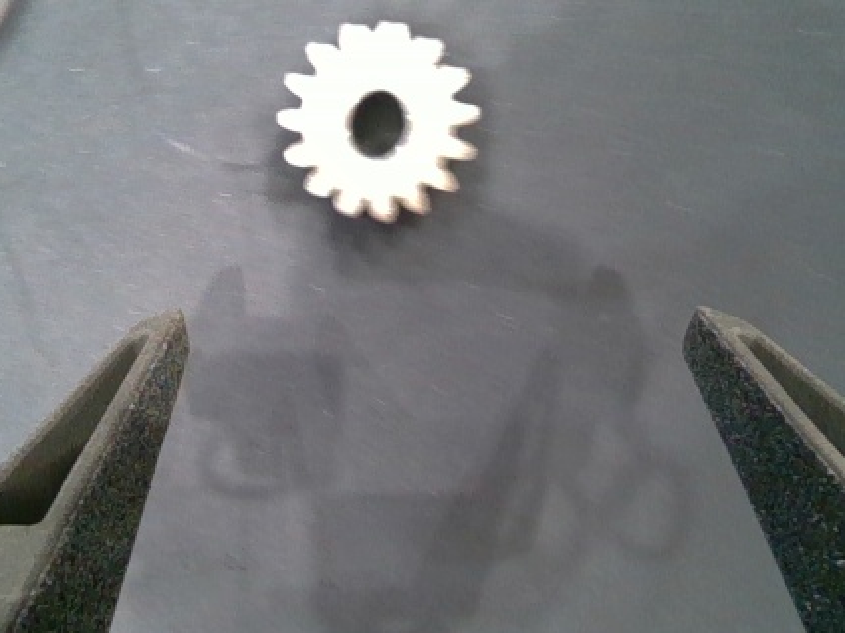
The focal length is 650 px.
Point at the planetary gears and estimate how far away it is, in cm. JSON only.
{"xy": [381, 122], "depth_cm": 15.2}
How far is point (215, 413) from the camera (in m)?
0.197
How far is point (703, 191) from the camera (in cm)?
17.2
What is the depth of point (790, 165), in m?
0.170
